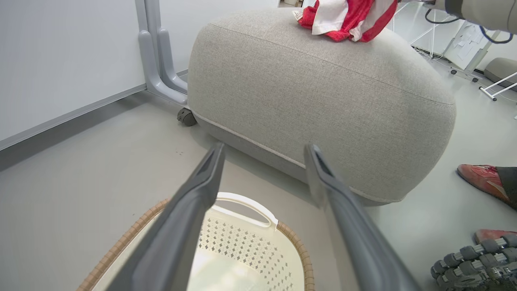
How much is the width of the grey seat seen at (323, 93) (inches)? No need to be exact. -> Around 12 in, I'd say.
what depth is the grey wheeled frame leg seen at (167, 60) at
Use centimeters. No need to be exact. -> I'd say 65 cm.
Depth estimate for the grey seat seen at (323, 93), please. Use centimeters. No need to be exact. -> Estimated at 34 cm.
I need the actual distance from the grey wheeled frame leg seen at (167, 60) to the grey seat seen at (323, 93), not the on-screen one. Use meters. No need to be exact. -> I'd say 0.55 m.
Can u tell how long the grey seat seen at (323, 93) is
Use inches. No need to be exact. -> close to 21 in
